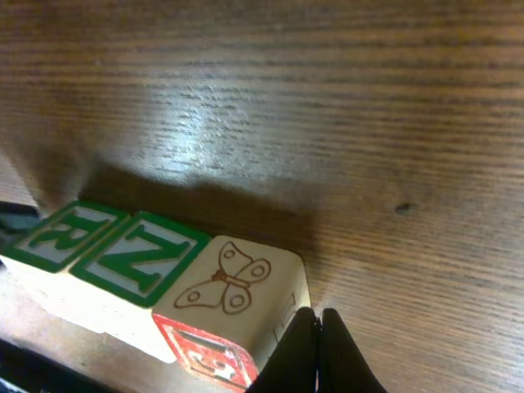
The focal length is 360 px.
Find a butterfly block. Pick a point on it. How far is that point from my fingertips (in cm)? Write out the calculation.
Where the fingertips would meet: at (314, 325), depth ≈ 9.5 cm
Butterfly block: at (225, 310), depth ≈ 8.7 cm
Ahead = object depth − fingertip depth = 8.7 − 9.5 = -0.8 cm
Right of the fingertips ≈ -2.2 cm
Down from the fingertips ≈ -0.6 cm
Total distance = √(ahead² + right² + down²) = √((-0.8)² + (-2.2)² + (-0.6)²) = 2.4 cm
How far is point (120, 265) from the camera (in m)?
0.10
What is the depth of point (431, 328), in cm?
9.7
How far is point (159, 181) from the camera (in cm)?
10.7
